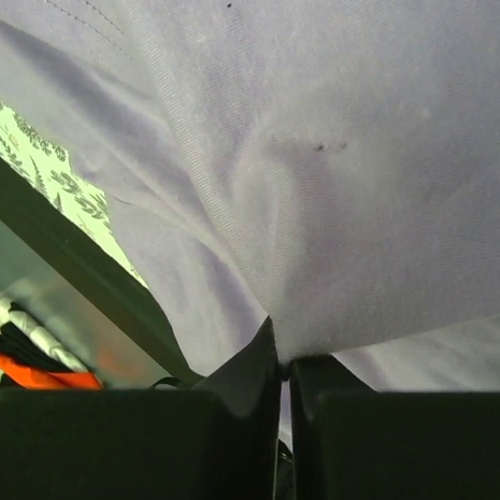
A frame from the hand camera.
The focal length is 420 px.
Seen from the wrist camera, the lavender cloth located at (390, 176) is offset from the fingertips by 2.7 cm to the right.
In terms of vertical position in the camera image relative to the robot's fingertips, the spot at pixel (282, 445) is further down.
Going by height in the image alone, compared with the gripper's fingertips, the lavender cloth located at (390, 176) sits higher.
